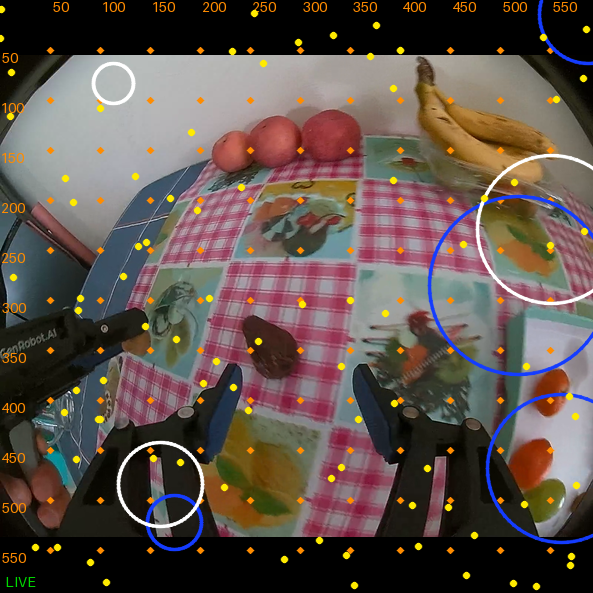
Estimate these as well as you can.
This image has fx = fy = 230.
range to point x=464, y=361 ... 0.127 meters
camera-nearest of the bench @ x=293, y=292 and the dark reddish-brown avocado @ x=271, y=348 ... the dark reddish-brown avocado
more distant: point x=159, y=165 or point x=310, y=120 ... point x=159, y=165
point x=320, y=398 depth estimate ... 0.149 meters
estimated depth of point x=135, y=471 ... 0.047 meters
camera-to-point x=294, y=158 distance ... 0.263 meters
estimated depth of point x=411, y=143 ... 0.231 meters
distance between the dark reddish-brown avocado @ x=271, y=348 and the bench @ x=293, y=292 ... 0.059 meters
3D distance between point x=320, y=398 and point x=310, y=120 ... 0.307 meters
